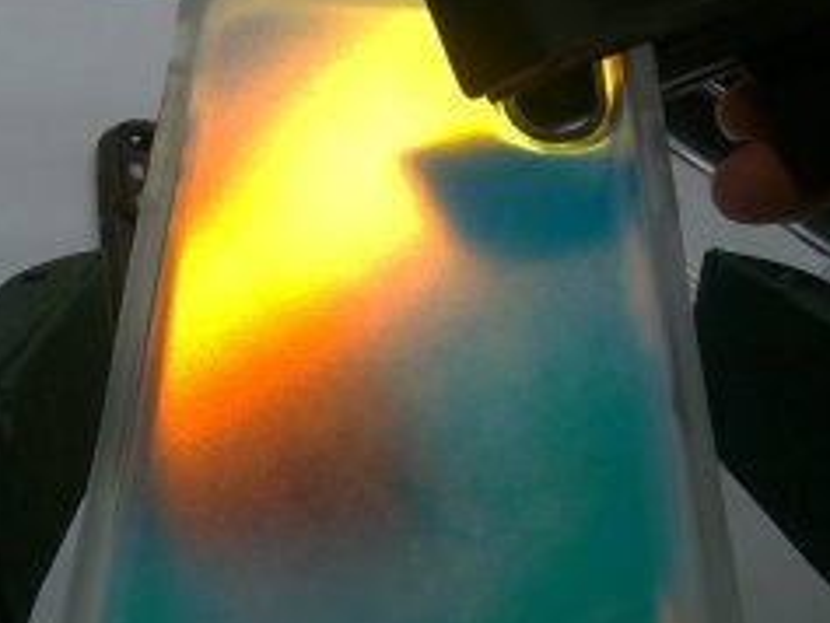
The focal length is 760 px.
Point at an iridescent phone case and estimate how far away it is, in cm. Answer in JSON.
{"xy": [400, 509], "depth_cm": 8.1}
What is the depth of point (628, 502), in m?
0.080
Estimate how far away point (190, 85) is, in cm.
10.5
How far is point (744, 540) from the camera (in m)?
0.227
